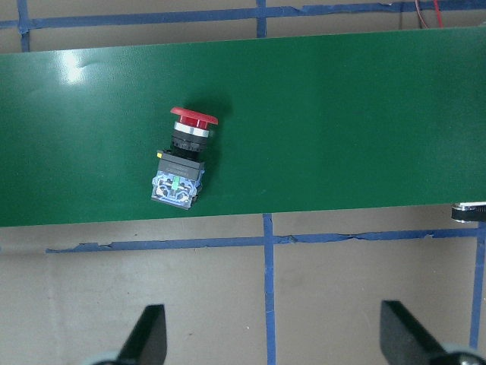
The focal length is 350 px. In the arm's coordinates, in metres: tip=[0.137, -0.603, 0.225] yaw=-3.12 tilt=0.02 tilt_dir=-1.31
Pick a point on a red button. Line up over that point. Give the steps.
Red button: pixel (186, 158)
Going straight down, the gripper lands at: (257, 216)
Error right in the image ≈ -0.061 m
Error up in the image ≈ 0.067 m
Image right, in the arm's axes = (cos(yaw), sin(yaw)) = (cos(-3.12), sin(-3.12)) = (-1.000, -0.022)
Image up, in the arm's axes = (-sin(yaw), cos(yaw)) = (0.022, -1.000)
Move = error right * image right + error up * image up = -0.061 * (-1.000, -0.022) + 0.067 * (0.022, -1.000) = (0.062, -0.066) m
Target = tip + move = (0.137, -0.603) + (0.062, -0.066) = (0.199, -0.669) m
Length of the move = sqrt(0.062^2 + (-0.066)^2) = 0.091 m
Lined up already (within 0.02 m)? 0.091 >= 0.02, so no
